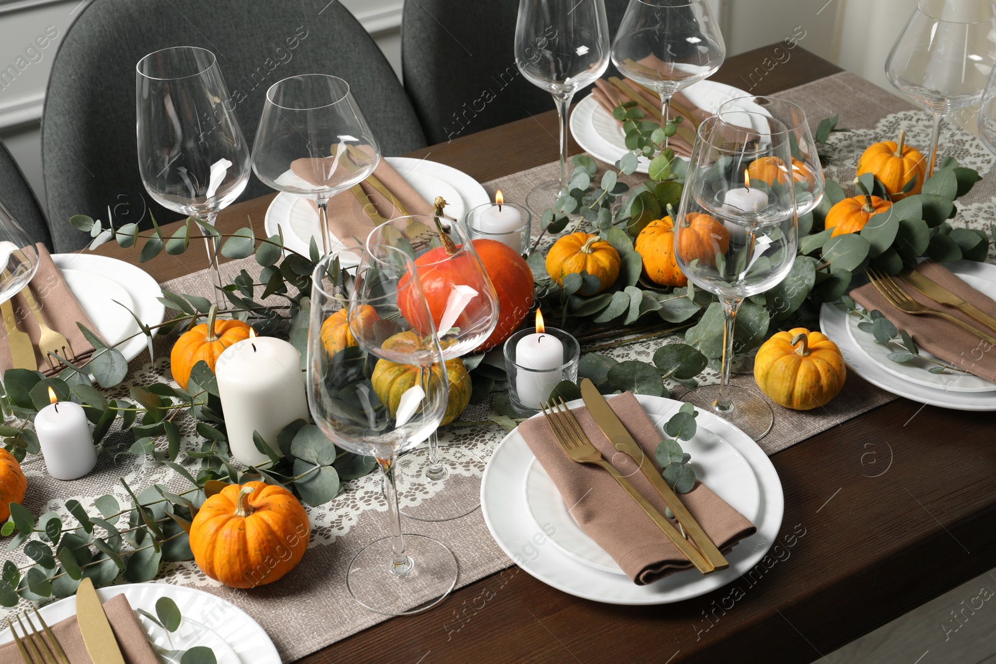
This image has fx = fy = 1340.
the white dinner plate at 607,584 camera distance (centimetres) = 103.7
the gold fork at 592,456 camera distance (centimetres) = 112.7
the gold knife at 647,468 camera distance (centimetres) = 112.2
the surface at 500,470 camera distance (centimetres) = 113.8
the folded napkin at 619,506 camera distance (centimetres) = 108.9
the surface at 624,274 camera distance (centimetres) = 136.1
